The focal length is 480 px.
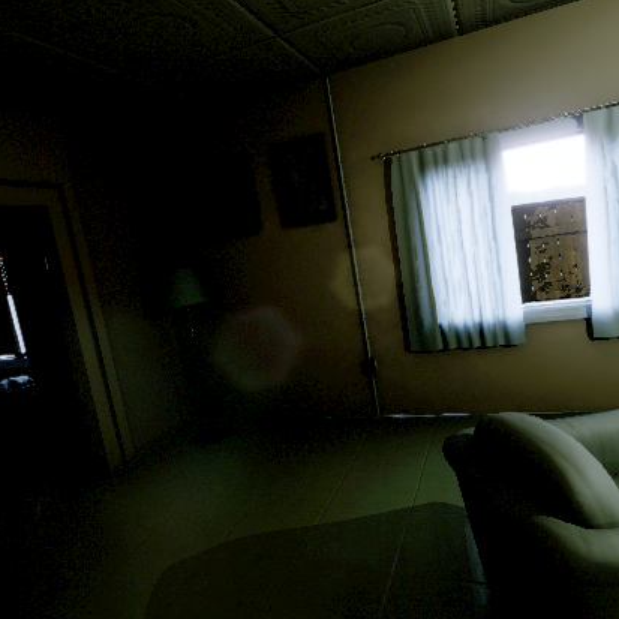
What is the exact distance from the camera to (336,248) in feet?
13.0

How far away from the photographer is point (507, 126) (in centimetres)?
329

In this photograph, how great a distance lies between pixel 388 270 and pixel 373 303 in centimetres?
30

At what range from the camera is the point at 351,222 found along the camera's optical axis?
388 centimetres

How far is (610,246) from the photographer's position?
10.6ft

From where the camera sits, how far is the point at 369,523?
2607 mm

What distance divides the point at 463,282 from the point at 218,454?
236 cm

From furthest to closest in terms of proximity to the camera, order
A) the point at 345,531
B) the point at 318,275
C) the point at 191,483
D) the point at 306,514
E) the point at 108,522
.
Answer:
1. the point at 318,275
2. the point at 191,483
3. the point at 108,522
4. the point at 306,514
5. the point at 345,531

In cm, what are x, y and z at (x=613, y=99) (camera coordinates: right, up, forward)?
(200, 138, 310)

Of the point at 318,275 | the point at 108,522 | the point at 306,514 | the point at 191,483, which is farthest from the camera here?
the point at 318,275

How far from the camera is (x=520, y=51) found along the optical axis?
3.24m

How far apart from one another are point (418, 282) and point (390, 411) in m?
1.14

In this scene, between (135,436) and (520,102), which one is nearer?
(520,102)

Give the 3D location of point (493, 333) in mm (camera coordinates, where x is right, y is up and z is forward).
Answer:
(1395, -180, 3592)

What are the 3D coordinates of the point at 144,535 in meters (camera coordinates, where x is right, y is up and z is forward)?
(-0.98, -1.35, 2.89)

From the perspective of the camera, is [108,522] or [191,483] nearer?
[108,522]

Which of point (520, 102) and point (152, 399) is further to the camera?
point (152, 399)

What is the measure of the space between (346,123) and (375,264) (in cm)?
113

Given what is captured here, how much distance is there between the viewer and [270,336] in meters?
4.34

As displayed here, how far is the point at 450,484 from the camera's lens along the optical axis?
2.85 metres

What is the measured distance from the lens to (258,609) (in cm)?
213

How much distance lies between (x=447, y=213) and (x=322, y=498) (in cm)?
219

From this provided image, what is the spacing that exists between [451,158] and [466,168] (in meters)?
0.13
